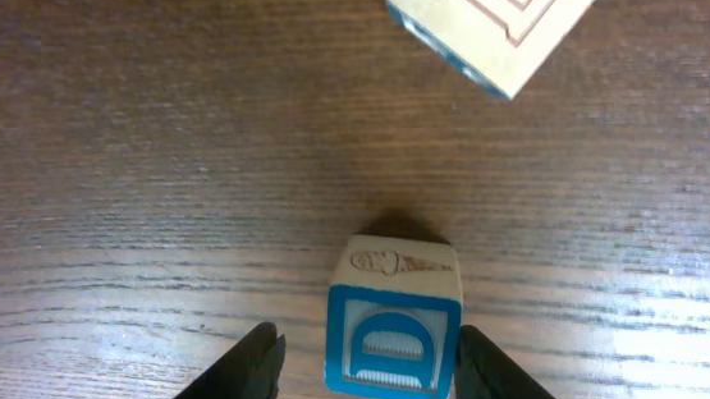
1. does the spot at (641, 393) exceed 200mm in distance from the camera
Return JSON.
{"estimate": false}
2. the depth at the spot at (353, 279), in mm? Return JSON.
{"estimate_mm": 93}
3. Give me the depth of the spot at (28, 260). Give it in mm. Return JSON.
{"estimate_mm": 144}
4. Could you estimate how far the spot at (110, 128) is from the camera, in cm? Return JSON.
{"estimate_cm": 12.5}
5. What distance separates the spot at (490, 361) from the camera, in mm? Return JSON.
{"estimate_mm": 73}
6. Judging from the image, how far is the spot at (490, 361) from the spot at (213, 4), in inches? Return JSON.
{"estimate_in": 4.2}
